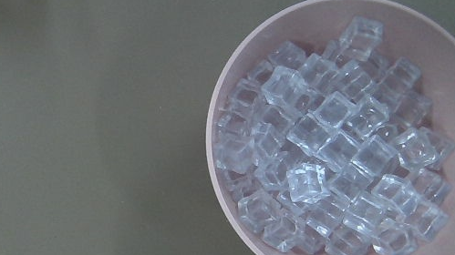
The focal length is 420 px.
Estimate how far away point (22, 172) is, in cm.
35.6
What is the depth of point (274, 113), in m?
0.31
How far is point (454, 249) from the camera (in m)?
0.28
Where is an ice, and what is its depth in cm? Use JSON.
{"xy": [307, 182], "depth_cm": 30.9}
